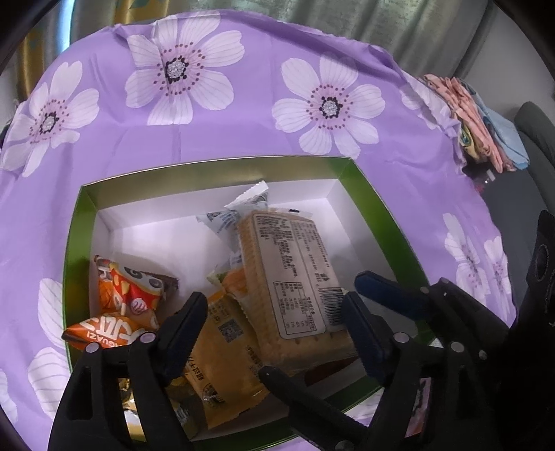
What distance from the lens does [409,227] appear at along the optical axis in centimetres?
28.6

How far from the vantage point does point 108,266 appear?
0.12m

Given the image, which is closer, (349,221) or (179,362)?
(179,362)

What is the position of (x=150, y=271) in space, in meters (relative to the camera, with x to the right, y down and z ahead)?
(-0.114, 0.031, 0.169)

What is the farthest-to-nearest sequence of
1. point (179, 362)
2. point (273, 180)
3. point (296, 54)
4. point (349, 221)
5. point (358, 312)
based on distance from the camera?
point (296, 54) > point (349, 221) > point (273, 180) > point (358, 312) > point (179, 362)

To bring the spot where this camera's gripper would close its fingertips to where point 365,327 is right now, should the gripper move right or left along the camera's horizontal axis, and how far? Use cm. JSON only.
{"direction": "right", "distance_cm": 3.8}

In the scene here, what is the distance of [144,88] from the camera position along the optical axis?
0.813ft

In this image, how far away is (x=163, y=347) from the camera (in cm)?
6.2

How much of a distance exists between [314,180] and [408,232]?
175mm

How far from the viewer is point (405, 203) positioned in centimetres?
31.5

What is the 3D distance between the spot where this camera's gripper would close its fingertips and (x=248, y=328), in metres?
0.03

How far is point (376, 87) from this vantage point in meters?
0.33

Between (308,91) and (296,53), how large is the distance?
0.08m

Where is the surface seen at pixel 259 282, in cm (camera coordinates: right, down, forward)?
(-0.8, 2.4, 11.2)

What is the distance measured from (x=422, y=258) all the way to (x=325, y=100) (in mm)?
332

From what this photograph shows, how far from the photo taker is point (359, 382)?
121 mm

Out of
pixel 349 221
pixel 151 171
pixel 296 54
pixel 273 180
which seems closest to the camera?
pixel 151 171

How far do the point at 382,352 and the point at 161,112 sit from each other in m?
0.43

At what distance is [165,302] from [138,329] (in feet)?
0.21

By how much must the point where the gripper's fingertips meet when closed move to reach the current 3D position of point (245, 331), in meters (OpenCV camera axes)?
(-0.020, 0.027, 0.000)

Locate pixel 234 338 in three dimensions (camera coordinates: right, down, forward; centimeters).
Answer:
(-2.7, 6.6, 12.7)

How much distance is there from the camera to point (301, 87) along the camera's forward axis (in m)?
0.33

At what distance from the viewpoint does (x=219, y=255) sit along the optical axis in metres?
0.20

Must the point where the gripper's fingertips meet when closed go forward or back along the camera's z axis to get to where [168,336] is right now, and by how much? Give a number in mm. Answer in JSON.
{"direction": "back", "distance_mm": 62}

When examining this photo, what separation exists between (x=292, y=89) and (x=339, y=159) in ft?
0.73

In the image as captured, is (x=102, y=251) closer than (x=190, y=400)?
No

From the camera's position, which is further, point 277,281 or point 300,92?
point 300,92
